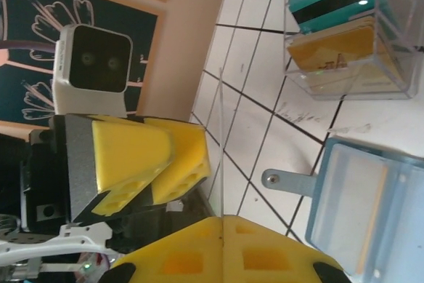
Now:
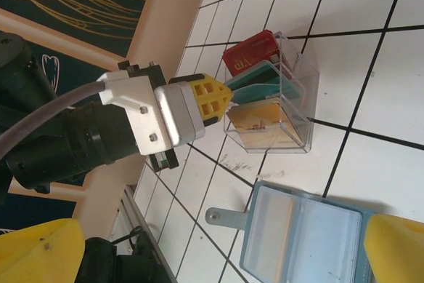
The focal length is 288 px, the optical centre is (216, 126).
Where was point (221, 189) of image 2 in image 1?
[279, 145]
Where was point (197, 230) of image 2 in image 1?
[251, 190]
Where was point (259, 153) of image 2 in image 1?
[332, 101]
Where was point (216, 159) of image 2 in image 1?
[272, 109]
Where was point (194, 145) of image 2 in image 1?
[245, 92]
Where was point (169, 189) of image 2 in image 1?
[217, 142]
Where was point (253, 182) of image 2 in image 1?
[322, 138]
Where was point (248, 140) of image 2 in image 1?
[317, 82]
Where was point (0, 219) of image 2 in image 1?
hidden
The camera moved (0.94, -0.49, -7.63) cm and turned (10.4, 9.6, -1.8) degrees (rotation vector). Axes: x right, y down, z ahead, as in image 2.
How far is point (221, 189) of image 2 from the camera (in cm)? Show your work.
Match in image 1: (279, 145)
Lens distortion: small
Without the rotation = (279, 145) rotated by (-10.4, -9.6, 1.8) degrees = (229, 199)
Shift in y = 199 - 189 = 10 px
Pixels from centre = 199 - 126 = 73 px
Depth = (focal length * move down - pixels from centre * move ahead) / shift = (288 * (-0.49) - 73 * (-7.63)) / 10 = (-141.12 - (-556.99)) / 10 = 415.87 / 10 = 41.6 cm
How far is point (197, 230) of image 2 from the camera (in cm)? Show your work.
Match in image 1: (251, 190)
Lens distortion: small
Without the rotation = (251, 190) rotated by (-10.4, -9.6, 1.8) degrees = (200, 248)
Shift in y = 248 - 230 = 18 px
Pixels from centre = 248 - 126 = 122 px
Depth = (focal length * move down - pixels from centre * move ahead) / shift = (288 * (-0.49) - 122 * (-7.63)) / 18 = (-141.12 - (-930.86)) / 18 = 789.74 / 18 = 43.9 cm
